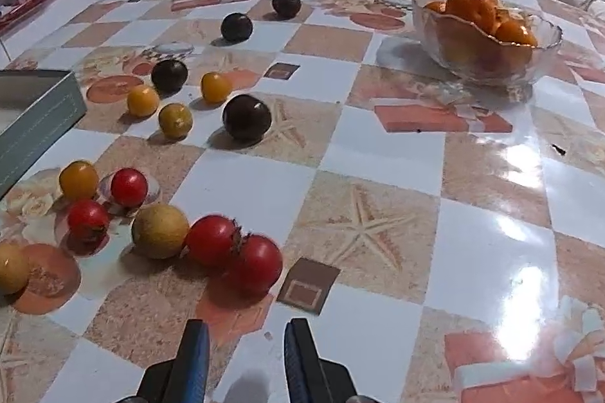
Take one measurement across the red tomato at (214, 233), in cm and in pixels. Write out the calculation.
Physical size: about 2.2 cm
Opposite edges: (201, 265), (222, 216)
Size in pixels = sqrt((222 - 201)^2 + (265 - 216)^2) = 53 px
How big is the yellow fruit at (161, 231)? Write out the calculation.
Physical size: about 2.5 cm
Opposite edges: (131, 231), (188, 231)
Size in pixels = 188 - 131 = 57 px
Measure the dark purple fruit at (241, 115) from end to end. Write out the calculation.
Physical size: about 2.7 cm
Opposite edges: (227, 103), (264, 133)
Size in pixels = sqrt((264 - 227)^2 + (133 - 103)^2) = 48 px
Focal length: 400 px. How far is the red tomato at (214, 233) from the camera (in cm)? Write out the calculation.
Depth = focal length * physical size / size in pixels = 400 * 2.2 / 53 = 16.6 cm
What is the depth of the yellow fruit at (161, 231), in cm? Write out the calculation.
Depth = focal length * physical size / size in pixels = 400 * 2.5 / 57 = 17.5 cm
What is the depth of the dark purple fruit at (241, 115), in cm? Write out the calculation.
Depth = focal length * physical size / size in pixels = 400 * 2.7 / 48 = 22.5 cm
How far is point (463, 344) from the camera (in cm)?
13.4
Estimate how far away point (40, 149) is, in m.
0.239
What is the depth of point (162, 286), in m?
0.171
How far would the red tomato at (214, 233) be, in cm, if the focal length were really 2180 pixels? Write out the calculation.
Depth = focal length * physical size / size in pixels = 2180 * 2.2 / 53 = 90.5 cm
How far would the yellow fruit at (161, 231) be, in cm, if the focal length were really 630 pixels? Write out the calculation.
Depth = focal length * physical size / size in pixels = 630 * 2.5 / 57 = 27.6 cm
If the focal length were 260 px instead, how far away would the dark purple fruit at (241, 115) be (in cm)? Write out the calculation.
Depth = focal length * physical size / size in pixels = 260 * 2.7 / 48 = 14.6 cm
